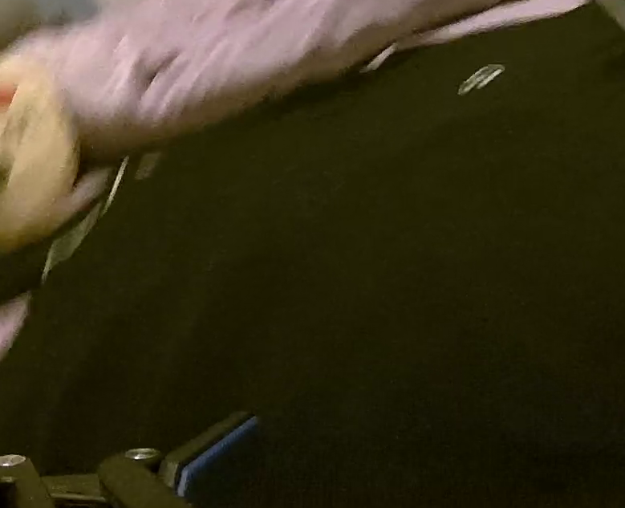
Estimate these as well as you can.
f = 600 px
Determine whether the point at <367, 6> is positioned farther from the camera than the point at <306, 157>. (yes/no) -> Yes
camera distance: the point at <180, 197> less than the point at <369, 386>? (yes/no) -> No
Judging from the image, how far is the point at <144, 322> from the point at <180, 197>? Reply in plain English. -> Just about 18.9 cm.
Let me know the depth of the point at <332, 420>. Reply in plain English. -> Roughly 24.4 cm from the viewpoint.
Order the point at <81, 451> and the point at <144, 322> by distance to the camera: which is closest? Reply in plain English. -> The closer one is the point at <81, 451>.
